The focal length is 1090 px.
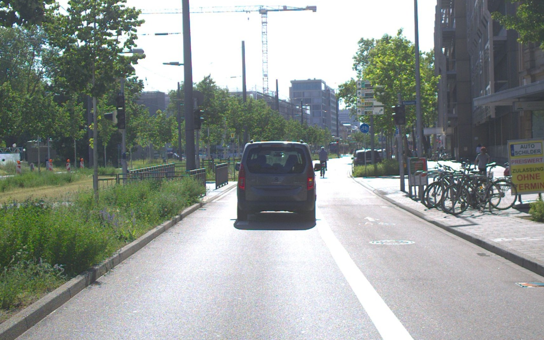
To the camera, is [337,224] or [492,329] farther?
[337,224]

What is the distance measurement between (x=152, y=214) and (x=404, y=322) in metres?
12.7

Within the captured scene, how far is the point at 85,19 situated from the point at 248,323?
47.6 ft

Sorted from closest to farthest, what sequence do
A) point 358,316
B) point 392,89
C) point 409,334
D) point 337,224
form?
point 409,334 → point 358,316 → point 337,224 → point 392,89

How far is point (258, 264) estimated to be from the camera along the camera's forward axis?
1504cm

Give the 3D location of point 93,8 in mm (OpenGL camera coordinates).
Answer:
(-3788, 3399, -23030)

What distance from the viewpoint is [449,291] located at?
40.4 feet

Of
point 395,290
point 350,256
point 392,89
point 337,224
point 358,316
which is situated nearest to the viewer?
point 358,316

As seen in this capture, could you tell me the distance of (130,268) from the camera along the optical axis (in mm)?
14223

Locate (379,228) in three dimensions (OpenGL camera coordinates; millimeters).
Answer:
(2164, -1172, -22016)

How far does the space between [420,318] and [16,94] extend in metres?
48.8

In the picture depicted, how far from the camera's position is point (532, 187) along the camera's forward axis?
2584 centimetres

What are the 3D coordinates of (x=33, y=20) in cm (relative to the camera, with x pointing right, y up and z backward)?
(-305, 190, -1389)

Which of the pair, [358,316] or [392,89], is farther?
[392,89]

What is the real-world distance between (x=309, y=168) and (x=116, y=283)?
11605mm

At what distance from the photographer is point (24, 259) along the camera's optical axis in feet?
41.8

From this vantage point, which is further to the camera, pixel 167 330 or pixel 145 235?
pixel 145 235

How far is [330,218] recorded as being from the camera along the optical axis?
2505 cm

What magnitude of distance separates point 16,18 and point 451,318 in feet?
22.4

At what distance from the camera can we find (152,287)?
1227 centimetres

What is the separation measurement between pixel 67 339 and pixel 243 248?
344 inches

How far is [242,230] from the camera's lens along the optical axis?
851 inches

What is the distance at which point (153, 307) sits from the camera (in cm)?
1078
